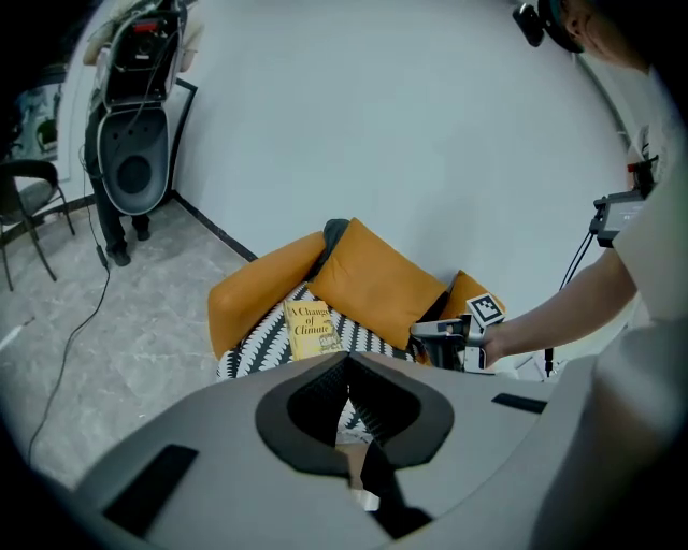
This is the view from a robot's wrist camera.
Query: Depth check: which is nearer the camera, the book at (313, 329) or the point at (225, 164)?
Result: Going with the book at (313, 329).
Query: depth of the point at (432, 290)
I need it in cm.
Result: Around 61.6 cm.
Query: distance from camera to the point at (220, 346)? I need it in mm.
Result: 376 mm from the camera.
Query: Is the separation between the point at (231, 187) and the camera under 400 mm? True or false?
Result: false
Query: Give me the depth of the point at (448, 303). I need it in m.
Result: 0.660 m from the camera.
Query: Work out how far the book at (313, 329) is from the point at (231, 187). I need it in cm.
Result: Best guess: 84.7 cm.
